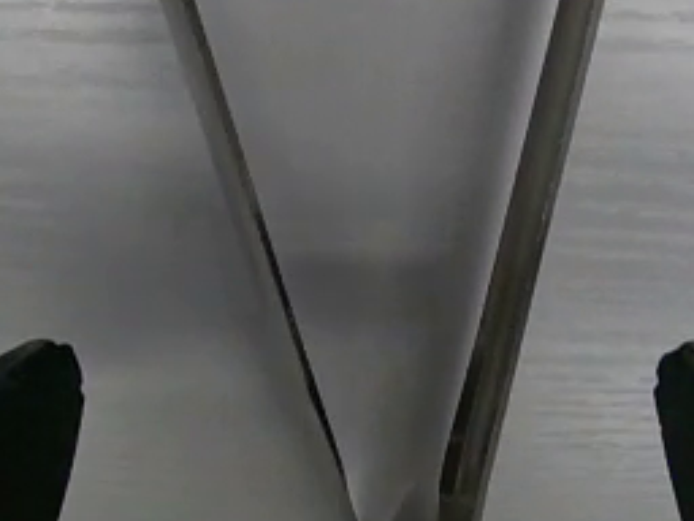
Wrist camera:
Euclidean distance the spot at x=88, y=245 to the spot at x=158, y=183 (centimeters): 1.7
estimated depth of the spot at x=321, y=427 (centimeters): 20.2
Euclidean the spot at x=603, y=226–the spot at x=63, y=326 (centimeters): 10.1
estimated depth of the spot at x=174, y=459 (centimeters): 20.2
